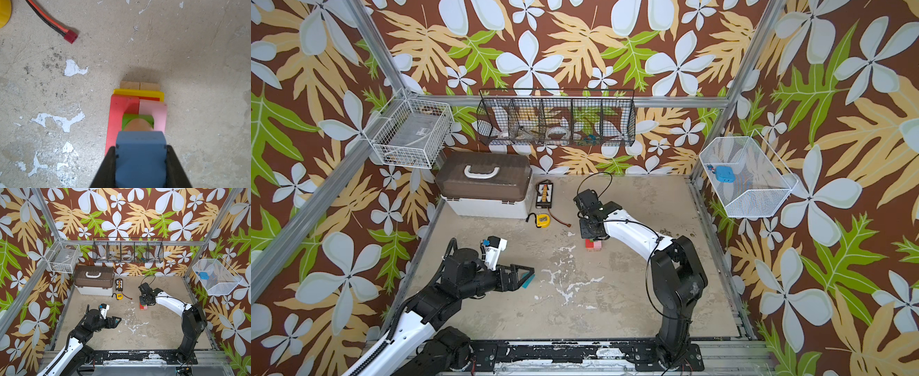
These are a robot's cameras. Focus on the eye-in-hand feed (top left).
> how much further does the gripper need to advance to be level with the tower @ (138, 101)
About 0.057 meters.
> How far are the pincers' tips from the slightly blurred blue block @ (140, 164)?
About 0.012 meters.
